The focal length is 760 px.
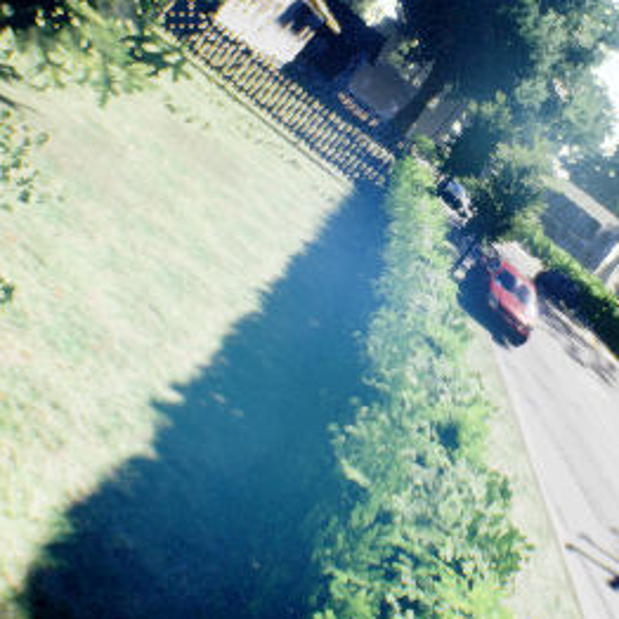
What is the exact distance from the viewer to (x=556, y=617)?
8.50m

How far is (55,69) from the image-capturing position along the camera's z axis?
10420 millimetres

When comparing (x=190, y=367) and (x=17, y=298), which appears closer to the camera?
(x=17, y=298)

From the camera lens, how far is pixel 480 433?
565cm

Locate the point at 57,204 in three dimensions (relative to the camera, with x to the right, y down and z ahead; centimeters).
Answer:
(-277, -127, 934)

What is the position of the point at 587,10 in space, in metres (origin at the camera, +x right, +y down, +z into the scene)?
(27.61, -29.93, 68.98)

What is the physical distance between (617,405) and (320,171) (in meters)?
13.4

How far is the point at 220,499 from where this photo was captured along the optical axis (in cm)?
664

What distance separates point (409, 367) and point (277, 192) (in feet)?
39.3

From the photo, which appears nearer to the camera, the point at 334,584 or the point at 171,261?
the point at 334,584

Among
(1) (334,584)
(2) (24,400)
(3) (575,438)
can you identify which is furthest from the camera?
(3) (575,438)

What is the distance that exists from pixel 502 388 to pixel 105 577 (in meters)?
11.8

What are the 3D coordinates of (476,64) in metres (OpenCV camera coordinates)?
(14.25, -21.08, 61.73)

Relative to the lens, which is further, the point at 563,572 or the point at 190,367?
the point at 563,572

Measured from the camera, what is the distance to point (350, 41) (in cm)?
5395

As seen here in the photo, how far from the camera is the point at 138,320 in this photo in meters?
8.27

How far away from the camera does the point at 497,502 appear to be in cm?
494

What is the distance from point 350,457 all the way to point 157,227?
22.0 feet

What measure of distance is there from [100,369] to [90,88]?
29.4 feet

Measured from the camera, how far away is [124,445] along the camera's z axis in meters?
6.44

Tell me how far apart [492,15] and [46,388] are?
198 feet

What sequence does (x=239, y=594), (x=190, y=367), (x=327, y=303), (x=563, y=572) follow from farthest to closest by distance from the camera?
(x=327, y=303) → (x=563, y=572) → (x=190, y=367) → (x=239, y=594)

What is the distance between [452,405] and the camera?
623 cm
